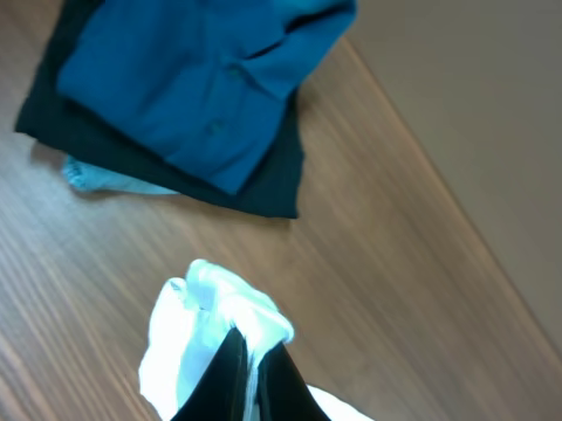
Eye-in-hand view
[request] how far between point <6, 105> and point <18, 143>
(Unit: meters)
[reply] 0.043 meters.
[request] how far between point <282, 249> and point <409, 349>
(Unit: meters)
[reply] 0.225 meters.
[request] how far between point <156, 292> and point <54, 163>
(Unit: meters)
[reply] 0.175 meters.
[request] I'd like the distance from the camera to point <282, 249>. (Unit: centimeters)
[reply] 47.5 centimeters.
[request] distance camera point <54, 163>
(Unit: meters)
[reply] 0.385 meters.
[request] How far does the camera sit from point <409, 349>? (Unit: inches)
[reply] 20.6 inches.
